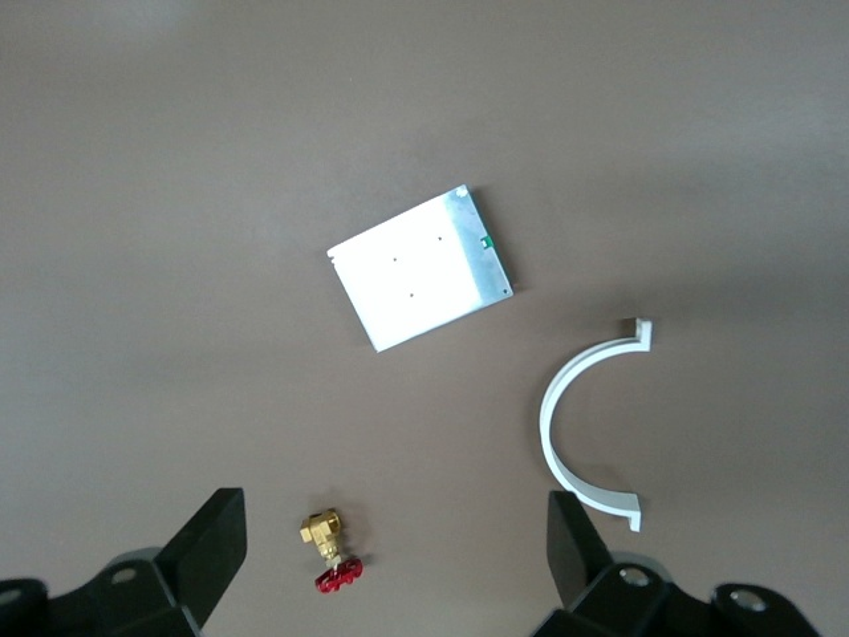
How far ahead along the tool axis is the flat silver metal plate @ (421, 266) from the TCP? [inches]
10.7 inches forward.
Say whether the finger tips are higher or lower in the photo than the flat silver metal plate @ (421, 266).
In the photo, the finger tips appear lower than the flat silver metal plate @ (421, 266).
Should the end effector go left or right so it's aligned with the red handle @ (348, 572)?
Confirmed: left.
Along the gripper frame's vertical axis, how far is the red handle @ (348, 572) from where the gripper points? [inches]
Go 8.9 inches down.
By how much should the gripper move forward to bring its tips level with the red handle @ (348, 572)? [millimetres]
Looks like 345 millimetres.
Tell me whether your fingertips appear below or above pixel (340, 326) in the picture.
In the picture, the fingertips are below pixel (340, 326).
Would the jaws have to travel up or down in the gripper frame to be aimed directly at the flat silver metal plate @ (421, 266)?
Move up.
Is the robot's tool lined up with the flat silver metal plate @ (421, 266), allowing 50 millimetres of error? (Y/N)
N
